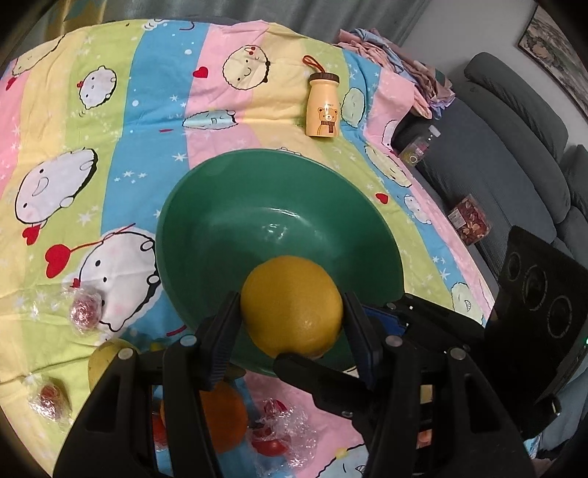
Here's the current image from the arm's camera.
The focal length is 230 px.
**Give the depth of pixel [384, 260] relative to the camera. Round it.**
8 in

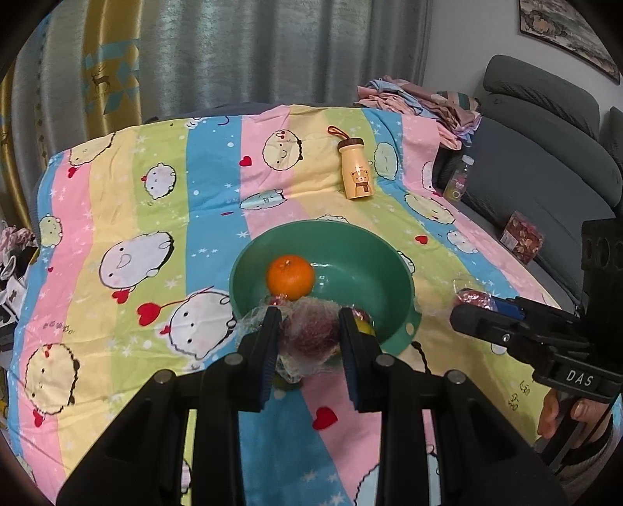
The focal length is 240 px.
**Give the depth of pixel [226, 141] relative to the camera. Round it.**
18 in

